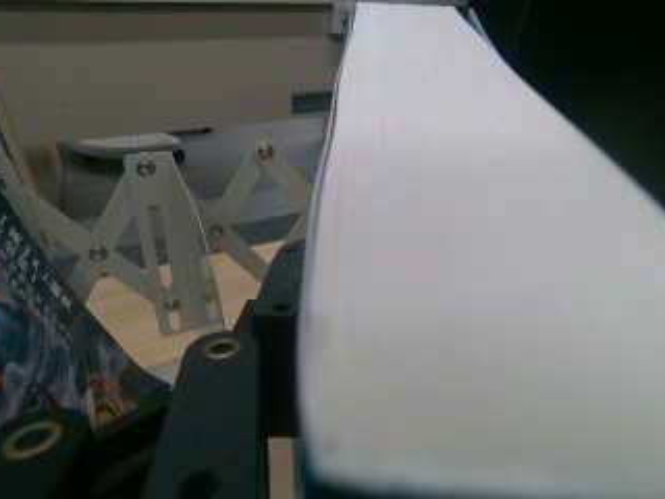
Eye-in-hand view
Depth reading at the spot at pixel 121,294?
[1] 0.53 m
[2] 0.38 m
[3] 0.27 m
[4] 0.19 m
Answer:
[2] 0.38 m
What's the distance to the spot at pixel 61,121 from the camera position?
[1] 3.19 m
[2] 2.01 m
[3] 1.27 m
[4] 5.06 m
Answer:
[3] 1.27 m
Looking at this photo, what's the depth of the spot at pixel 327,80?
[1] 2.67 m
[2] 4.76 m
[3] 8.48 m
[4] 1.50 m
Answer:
[4] 1.50 m
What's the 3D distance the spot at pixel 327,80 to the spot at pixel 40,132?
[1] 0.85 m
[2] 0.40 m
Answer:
[1] 0.85 m
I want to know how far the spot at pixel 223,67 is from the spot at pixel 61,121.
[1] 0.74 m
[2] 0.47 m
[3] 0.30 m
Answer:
[2] 0.47 m
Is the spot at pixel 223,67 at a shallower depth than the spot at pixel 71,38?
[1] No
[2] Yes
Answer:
[1] No
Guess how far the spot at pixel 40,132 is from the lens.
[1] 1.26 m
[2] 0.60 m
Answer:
[1] 1.26 m
